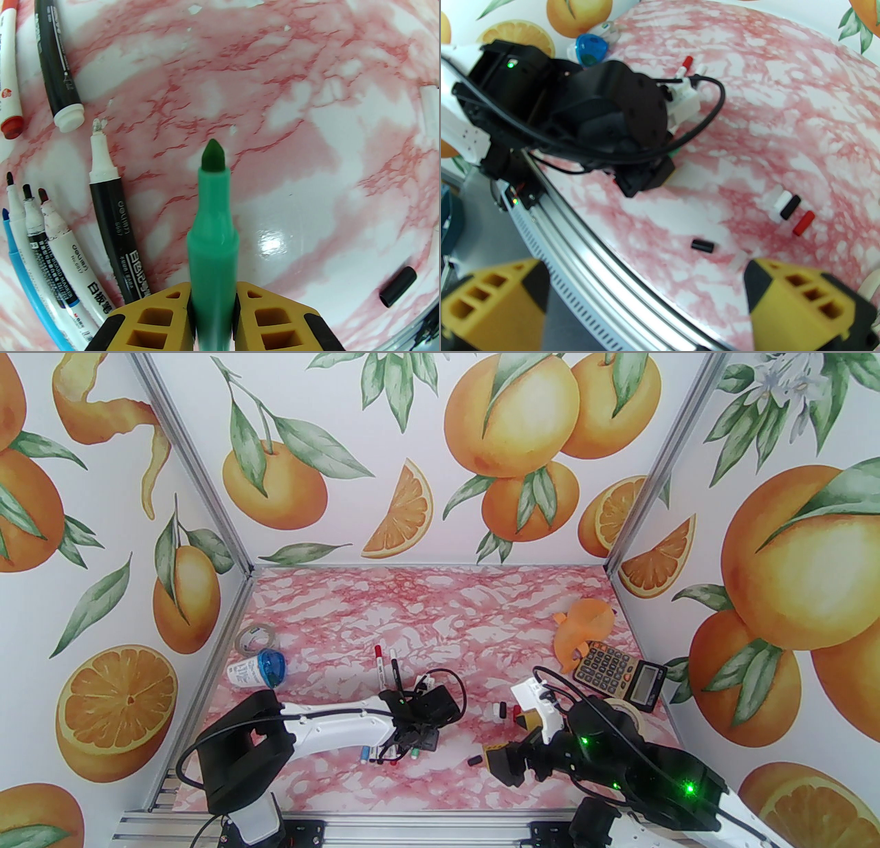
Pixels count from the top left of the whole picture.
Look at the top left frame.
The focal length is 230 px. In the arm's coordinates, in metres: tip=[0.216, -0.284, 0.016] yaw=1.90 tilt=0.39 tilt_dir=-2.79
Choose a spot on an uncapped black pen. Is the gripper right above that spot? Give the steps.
Uncapped black pen: at (116, 233)
Where the gripper would land: (201, 283)
Offset right in the image ≈ -0.035 m
Offset up in the image ≈ 0.022 m
Image right, in the arm's axes = (cos(yaw), sin(yaw)) = (cos(1.90), sin(1.90)) = (-0.323, 0.946)
Image up, in the arm's axes = (-sin(yaw), cos(yaw)) = (-0.946, -0.323)
Move = offset right * image right + offset up * image up = -0.035 * (-0.323, 0.946) + 0.022 * (-0.946, -0.323) = (-0.010, -0.040) m
Target = tip + move = (0.216, -0.284) + (-0.010, -0.040) = (0.206, -0.324) m
Length of the move = sqrt((-0.010)^2 + (-0.040)^2) = 0.041 m
Lined up (within 0.02 m)? 0.041 >= 0.02, so no
